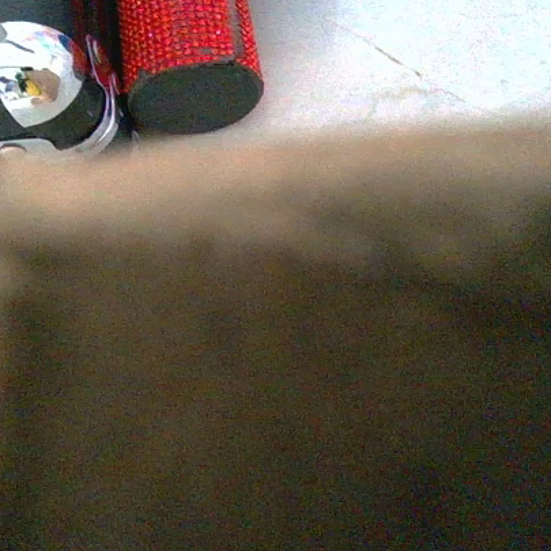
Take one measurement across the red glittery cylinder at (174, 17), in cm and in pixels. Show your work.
Physical span ≈ 3.5 cm
Opposite edges: (119, 23), (249, 11)
Span in pixels = √((249 − 119)² + (23 − 11)²) = 131 px
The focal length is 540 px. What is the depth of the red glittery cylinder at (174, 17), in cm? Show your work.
Distance = focal length × physical span ÷ span in pixels = 540 × 3.5 ÷ 131 = 14.4 cm
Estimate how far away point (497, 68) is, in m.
0.159
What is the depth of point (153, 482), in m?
0.070
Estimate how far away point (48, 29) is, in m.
0.109
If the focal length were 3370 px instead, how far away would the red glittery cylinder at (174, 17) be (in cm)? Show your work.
Distance = focal length × physical span ÷ span in pixels = 3370 × 3.5 ÷ 131 = 90.0 cm
